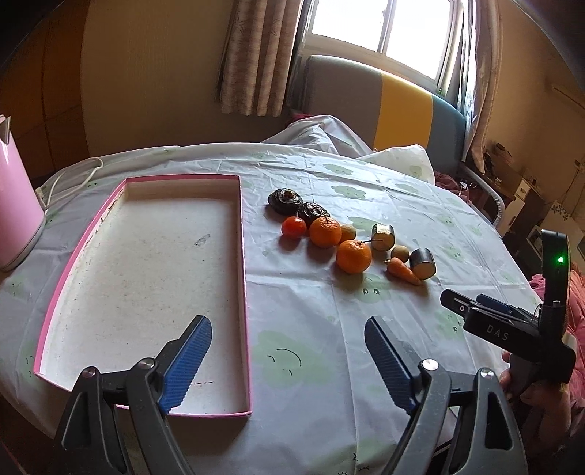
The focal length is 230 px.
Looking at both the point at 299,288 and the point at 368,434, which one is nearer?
the point at 368,434

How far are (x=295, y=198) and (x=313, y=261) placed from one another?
104 mm

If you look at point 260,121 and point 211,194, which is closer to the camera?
point 211,194

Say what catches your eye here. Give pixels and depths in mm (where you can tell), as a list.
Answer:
- pink-rimmed shallow tray [243, 234]
- pink kettle [17, 197]
- small red tomato [293, 227]: 265 mm

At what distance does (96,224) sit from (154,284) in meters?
0.123

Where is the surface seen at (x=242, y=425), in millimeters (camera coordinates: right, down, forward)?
(-32, 121, 124)

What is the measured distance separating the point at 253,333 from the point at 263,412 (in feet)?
0.222

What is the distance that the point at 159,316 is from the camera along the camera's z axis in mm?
170

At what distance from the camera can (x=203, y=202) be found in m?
0.294

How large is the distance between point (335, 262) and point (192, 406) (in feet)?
0.687

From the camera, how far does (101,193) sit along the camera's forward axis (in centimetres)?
28.3

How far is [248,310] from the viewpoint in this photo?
0.196 metres

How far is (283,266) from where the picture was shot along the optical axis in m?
0.242

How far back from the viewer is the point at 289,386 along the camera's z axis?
152 millimetres

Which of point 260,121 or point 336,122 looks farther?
point 260,121

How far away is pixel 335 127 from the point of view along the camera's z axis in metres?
0.748

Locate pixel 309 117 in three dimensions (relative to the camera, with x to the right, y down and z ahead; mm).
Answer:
(94, -572, 804)

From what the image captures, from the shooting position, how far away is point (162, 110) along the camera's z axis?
3.142ft
